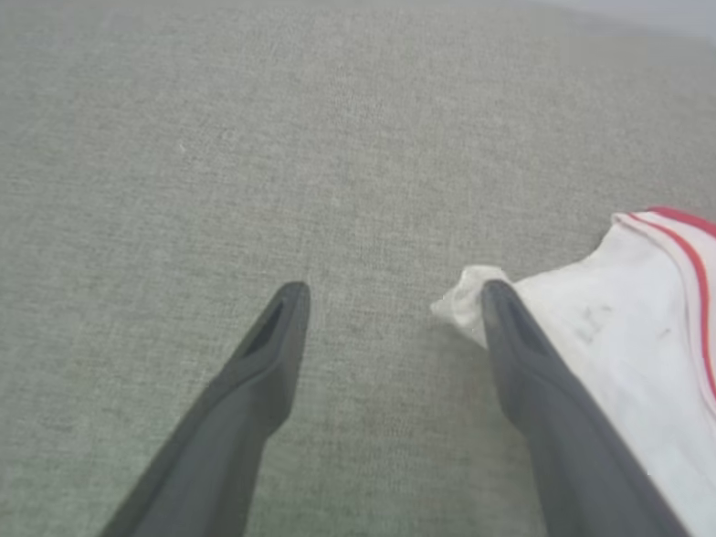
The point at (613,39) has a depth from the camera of 288 mm.
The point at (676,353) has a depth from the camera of 135 mm.
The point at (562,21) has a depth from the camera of 295 mm.
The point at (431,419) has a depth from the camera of 137 mm.
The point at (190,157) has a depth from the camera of 191 mm.
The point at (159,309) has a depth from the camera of 152 mm.
